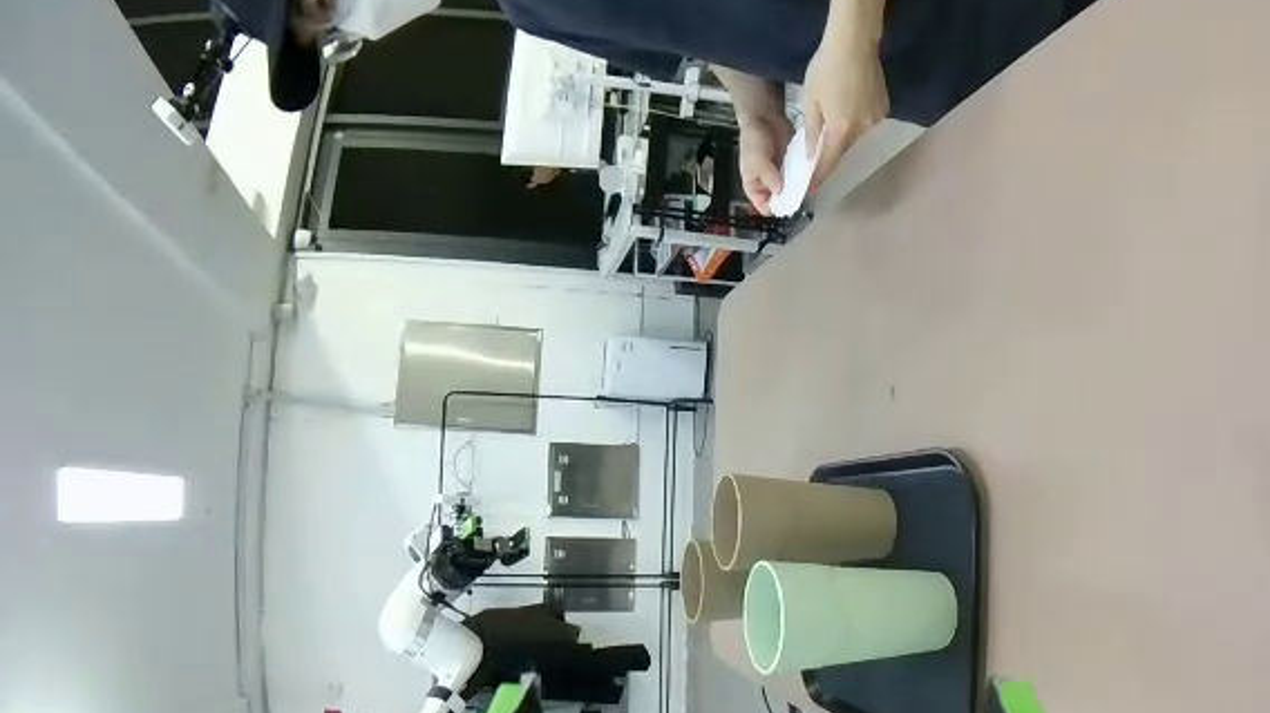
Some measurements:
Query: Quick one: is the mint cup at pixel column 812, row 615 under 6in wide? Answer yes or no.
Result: Yes
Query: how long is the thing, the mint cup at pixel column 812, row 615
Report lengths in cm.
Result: 17cm
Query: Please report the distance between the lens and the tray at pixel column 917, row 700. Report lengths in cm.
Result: 68cm
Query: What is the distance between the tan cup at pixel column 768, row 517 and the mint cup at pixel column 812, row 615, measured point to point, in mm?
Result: 125mm
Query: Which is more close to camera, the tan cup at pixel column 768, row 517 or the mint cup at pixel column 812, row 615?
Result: The mint cup
